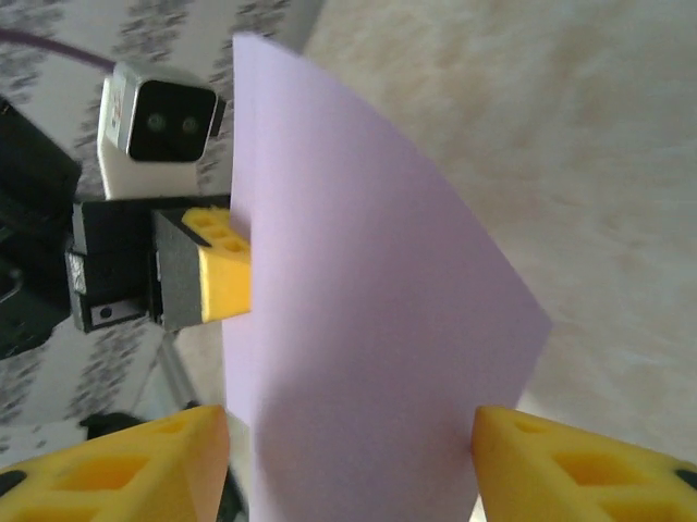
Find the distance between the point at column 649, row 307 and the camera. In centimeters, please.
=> 23.1
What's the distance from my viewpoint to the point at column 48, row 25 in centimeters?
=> 55.8
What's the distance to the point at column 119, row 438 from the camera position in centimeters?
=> 7.4
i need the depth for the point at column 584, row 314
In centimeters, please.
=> 25.5
